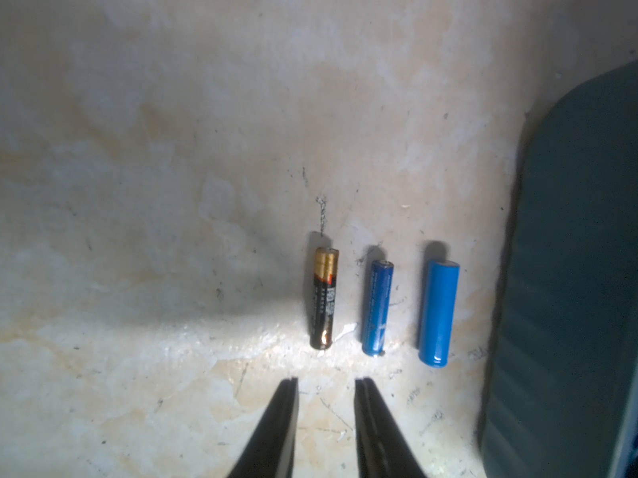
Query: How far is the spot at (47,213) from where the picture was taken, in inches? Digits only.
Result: 4.2
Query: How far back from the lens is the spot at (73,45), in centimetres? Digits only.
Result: 9.8
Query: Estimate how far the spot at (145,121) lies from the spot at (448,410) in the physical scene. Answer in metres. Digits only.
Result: 0.197
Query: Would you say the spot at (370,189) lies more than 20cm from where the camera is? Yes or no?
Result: No
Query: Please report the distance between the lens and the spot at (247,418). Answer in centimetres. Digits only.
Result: 13.1
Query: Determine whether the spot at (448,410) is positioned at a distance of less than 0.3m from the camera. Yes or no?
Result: Yes
